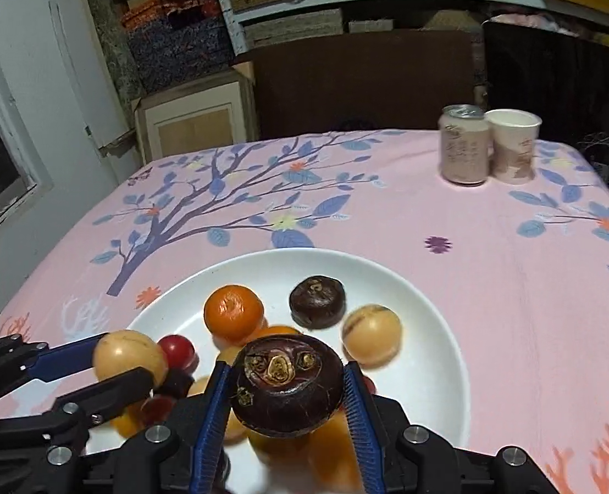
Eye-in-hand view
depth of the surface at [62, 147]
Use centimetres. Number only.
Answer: 115.4
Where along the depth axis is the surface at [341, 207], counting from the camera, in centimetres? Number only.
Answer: 39.4
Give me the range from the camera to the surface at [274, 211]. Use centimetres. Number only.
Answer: 41.6
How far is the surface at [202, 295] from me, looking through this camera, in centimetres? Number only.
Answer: 28.1
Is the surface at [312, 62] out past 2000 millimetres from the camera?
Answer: no
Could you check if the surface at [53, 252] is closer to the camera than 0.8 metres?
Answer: yes
